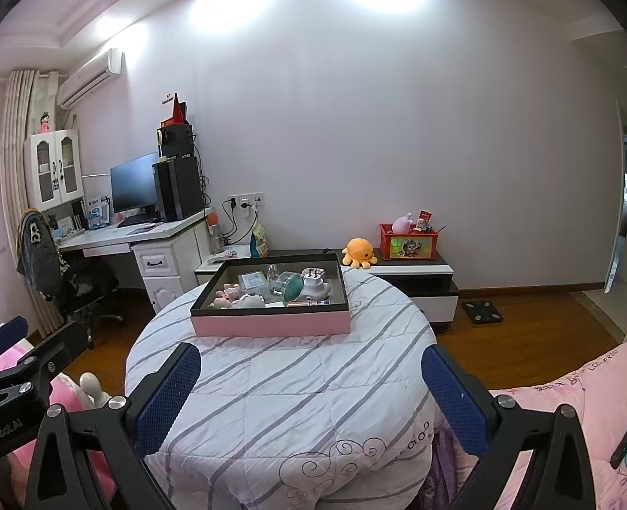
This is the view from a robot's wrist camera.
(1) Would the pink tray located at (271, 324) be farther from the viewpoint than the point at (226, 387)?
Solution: yes
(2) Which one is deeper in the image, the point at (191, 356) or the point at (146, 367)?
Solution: the point at (146, 367)
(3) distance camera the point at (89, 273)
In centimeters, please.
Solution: about 142.7 centimeters
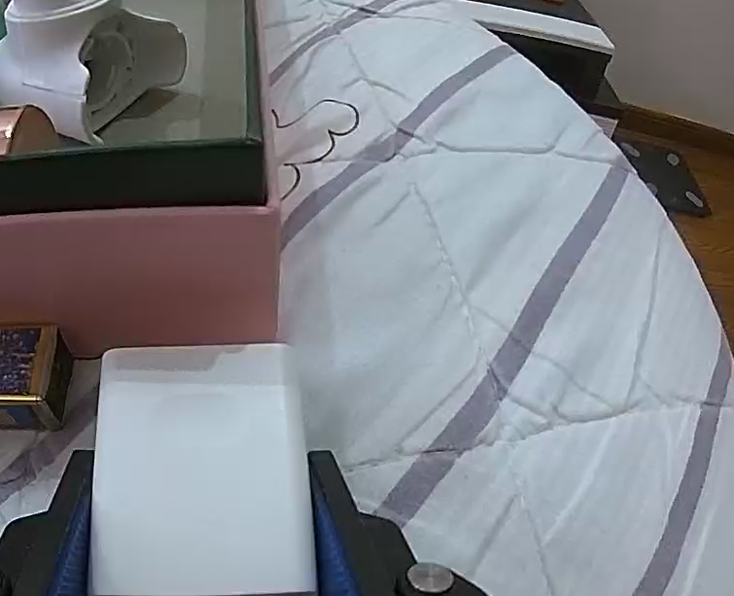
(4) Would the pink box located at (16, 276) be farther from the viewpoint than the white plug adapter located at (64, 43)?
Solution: no
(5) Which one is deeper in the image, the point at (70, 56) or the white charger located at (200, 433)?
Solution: the point at (70, 56)
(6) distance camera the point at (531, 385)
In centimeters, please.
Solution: about 14.2 centimeters
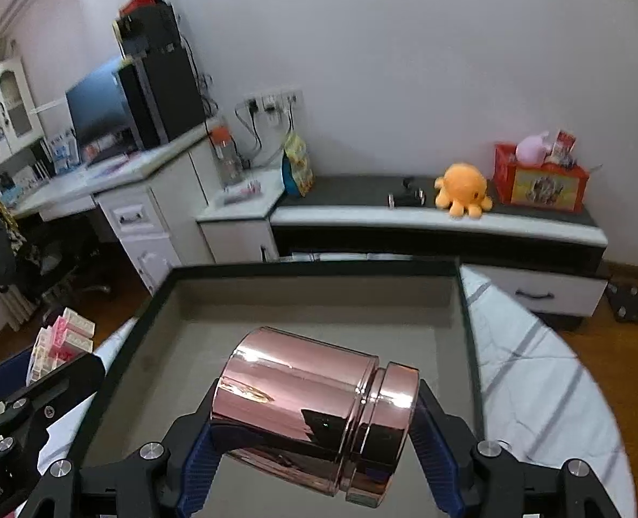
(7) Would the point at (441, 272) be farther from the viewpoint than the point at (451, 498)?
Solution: yes
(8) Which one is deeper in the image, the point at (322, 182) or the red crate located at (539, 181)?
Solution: the point at (322, 182)
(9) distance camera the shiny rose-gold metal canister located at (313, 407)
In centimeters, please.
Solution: about 7.6 centimeters
